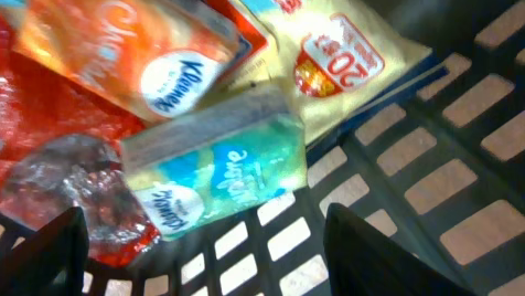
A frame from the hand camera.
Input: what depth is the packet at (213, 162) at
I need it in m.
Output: 0.137
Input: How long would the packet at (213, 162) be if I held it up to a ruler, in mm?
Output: 69
